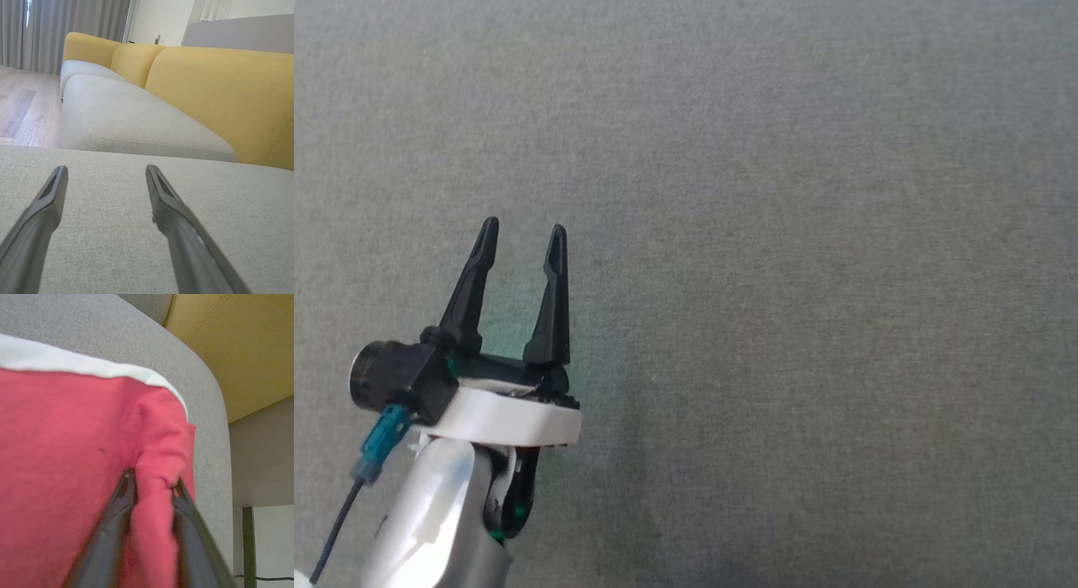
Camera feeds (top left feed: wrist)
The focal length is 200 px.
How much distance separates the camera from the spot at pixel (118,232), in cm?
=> Looks like 19.2 cm.
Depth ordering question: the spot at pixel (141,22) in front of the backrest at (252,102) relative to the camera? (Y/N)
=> N.
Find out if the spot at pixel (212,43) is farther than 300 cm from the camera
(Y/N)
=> N.
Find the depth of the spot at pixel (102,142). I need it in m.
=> Maybe 0.529 m.
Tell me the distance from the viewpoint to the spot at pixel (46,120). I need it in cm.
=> 133.8 cm or so.
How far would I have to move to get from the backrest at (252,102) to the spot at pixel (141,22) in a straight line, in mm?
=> approx 2379 mm
